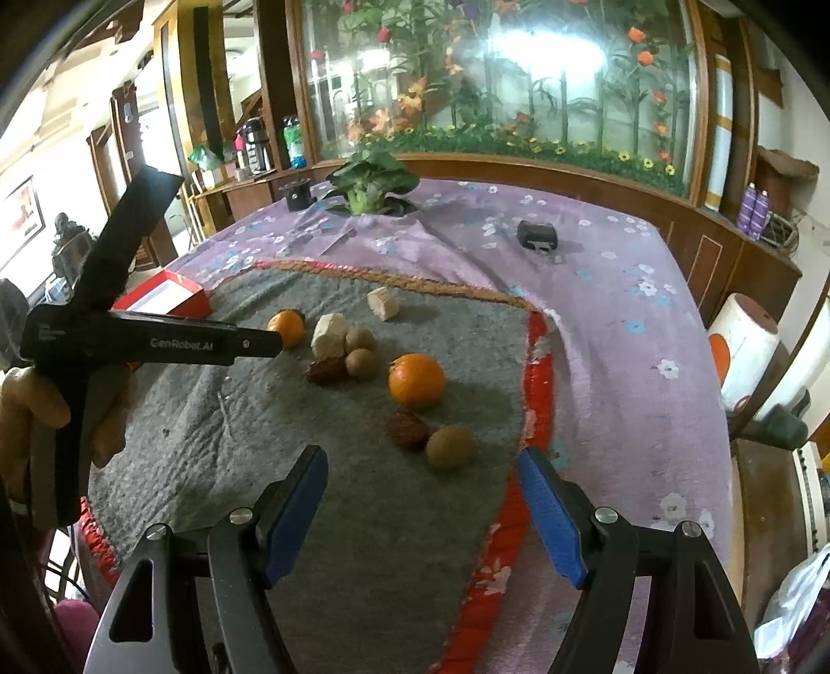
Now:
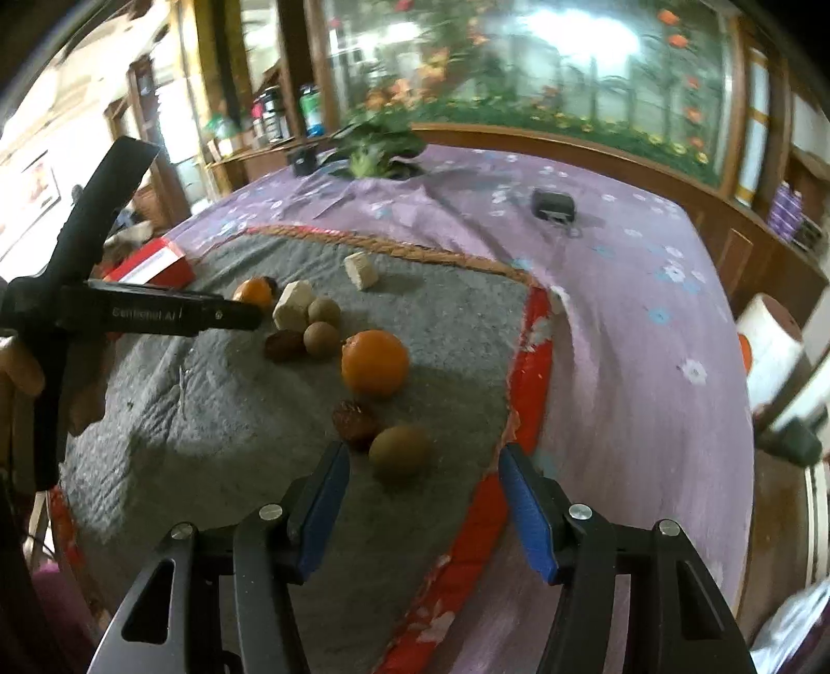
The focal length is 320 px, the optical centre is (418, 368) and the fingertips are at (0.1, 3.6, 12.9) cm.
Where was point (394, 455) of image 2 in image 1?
[449, 449]
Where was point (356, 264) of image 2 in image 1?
[381, 298]
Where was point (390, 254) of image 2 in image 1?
[404, 287]
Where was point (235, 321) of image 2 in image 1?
[261, 349]
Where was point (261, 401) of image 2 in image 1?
[312, 419]
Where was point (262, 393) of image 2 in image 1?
[311, 412]
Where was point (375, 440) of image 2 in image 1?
[430, 441]
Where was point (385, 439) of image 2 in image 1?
[439, 437]
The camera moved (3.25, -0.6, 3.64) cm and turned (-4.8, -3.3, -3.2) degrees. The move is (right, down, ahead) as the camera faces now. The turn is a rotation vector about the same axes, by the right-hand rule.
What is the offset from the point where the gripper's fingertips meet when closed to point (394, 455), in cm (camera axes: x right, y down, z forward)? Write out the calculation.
In image 1: (449, 449)
Lens distortion: small
With the camera's turn undone = (449, 449) rotated by (4.8, 3.3, 3.2) degrees = (463, 424)
Parallax in x = 463 - 394 = 69 px
Pixels from centre = 463 - 418 = 45 px
Depth = (focal length * move right - pixels from centre * move ahead) / parallax = (320 * 3.25 - 45 * 3.64) / 69 = (1040 - 163.8) / 69 = 876.2 / 69 = 12.7 cm
Right of the camera = (x - centre x) * depth / focal length = (394 - 418) * 12.7 / 320 = -1.0 cm
Down from the camera = (y - centre y) * depth / focal length = (455 - 368) * 12.7 / 320 = 3.5 cm
Offset = (right, down, depth) - fingertips = (-1.0, 3.5, 12.7) - (0.1, 3.6, 12.9) = (-1.1, -0.1, -0.2) cm
Is that point where the fingertips would close? yes
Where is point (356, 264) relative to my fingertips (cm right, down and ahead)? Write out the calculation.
In image 1: (381, 298)
Lens distortion: small
With the camera's turn undone = (381, 298) rotated by (4.8, 3.3, 3.2) degrees = (404, 268)
Parallax in x = 404 - 356 = 48 px
Pixels from centre = 404 - 418 = -14 px
Depth = (focal length * move right - pixels from centre * move ahead) / parallax = (320 * 3.25 - (-14) * 3.64) / 48 = (1040 - (-50.96)) / 48 = 1090.96 / 48 = 22.7 cm
Right of the camera: about -4.6 cm
Down from the camera: about -7.8 cm
Offset = (right, down, depth) - fingertips = (-4.6, -7.8, 22.7) - (0.1, 3.6, 12.9) = (-4.7, -11.4, 9.8) cm
Is that point where the fingertips would close? no
